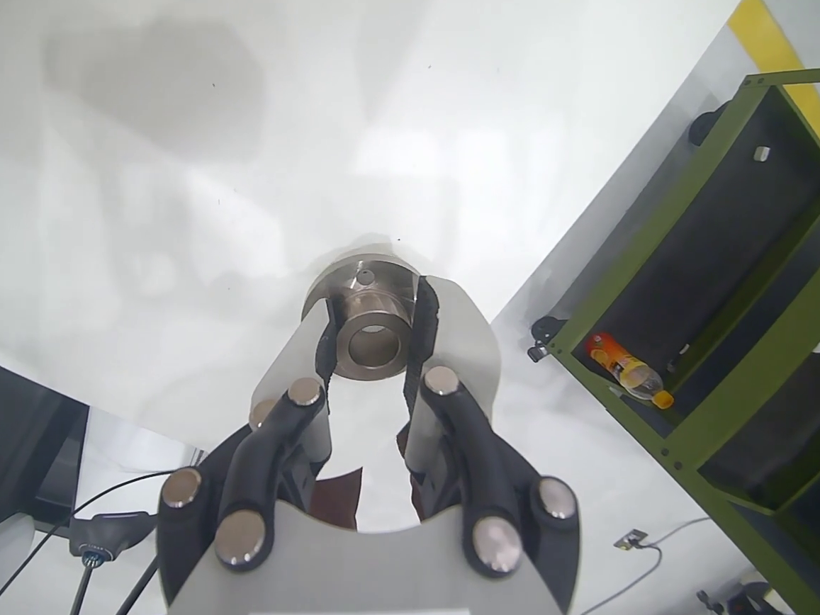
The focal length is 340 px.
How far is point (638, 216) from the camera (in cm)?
76.2
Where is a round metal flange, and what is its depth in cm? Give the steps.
Pixel: (371, 290)
Endpoints: (349, 378), (365, 253)
Apparent size = sqrt((365 - 349)**2 + (378 - 253)**2) = 126 px
Real size ~ 4.7 cm
Depth = focal length * real size / apparent size = 340 * 4.7 / 126 = 12.7 cm
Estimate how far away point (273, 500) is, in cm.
6.4
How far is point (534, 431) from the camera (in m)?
1.036
